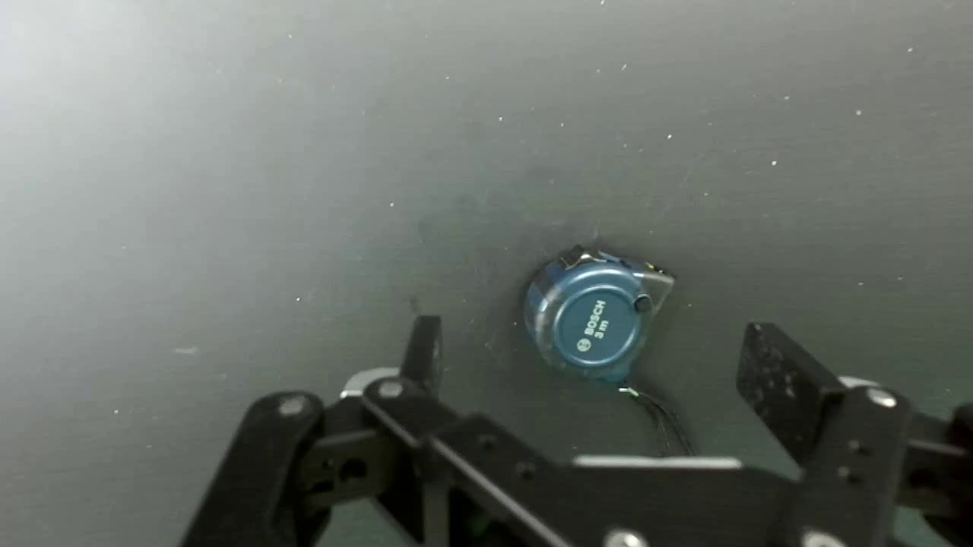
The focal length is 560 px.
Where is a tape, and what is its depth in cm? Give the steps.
Pixel: (597, 317)
Edges: (531, 280), (646, 336)
Apparent size = √((646 − 531)² + (336 − 280)²) = 128 px
True size ≈ 6.0 cm
Distance from the camera = focal length × true size ÷ apparent size = 560 × 6.0 ÷ 128 = 26.2 cm
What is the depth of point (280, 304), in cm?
27.9
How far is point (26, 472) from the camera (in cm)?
29.9
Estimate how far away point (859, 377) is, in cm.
32.8
